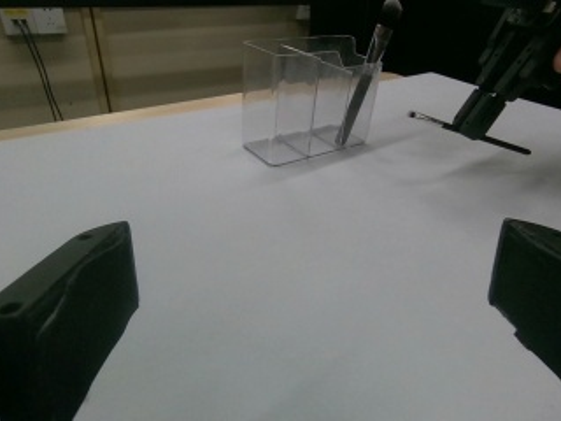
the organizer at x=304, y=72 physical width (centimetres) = 13.0
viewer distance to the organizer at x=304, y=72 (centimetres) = 31.8
